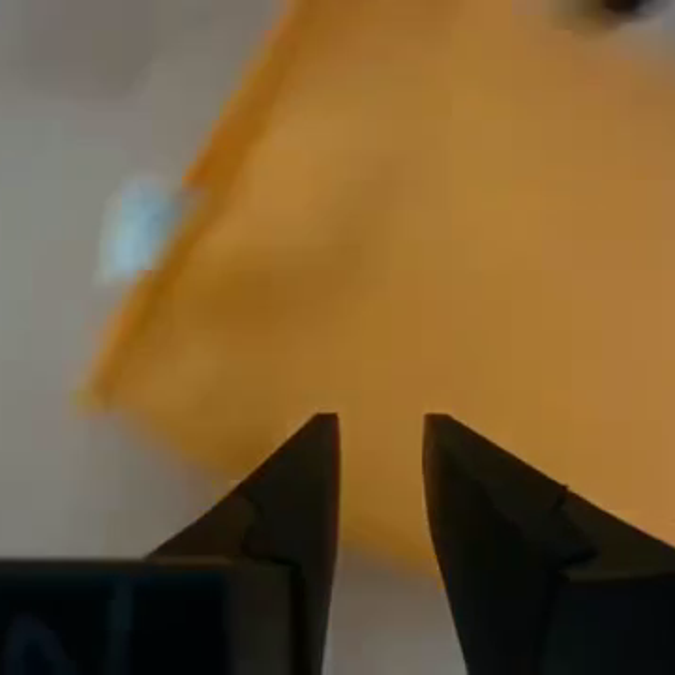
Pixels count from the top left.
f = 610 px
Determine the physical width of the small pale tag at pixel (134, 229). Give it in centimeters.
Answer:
around 1.7 centimeters
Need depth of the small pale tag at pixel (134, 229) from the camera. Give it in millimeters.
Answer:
around 150 millimeters
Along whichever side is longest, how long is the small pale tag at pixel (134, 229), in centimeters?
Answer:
around 2.9 centimeters
